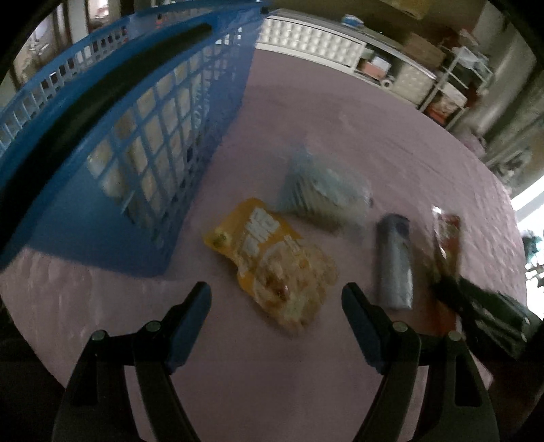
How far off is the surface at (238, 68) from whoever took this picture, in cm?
Approximately 14.0 centimetres.
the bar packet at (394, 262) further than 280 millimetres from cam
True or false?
False.
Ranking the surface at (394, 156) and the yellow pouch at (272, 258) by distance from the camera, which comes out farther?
The surface at (394, 156).
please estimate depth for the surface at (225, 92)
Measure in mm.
Approximately 141 millimetres.
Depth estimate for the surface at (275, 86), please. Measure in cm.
Approximately 24.1 centimetres.
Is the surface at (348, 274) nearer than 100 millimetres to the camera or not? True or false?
False.
